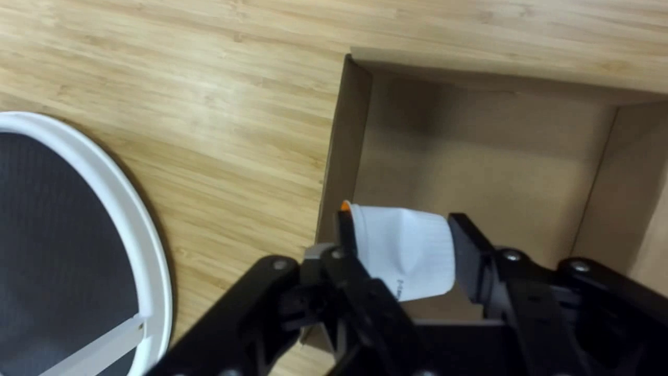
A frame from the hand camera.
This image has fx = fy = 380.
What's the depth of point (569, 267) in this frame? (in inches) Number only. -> 4.6
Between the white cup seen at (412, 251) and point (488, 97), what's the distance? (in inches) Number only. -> 5.2
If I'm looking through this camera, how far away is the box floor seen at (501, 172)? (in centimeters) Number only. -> 24.5
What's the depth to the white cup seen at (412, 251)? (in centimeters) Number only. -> 15.8
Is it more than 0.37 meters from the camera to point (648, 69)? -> No.
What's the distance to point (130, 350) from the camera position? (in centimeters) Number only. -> 34.0
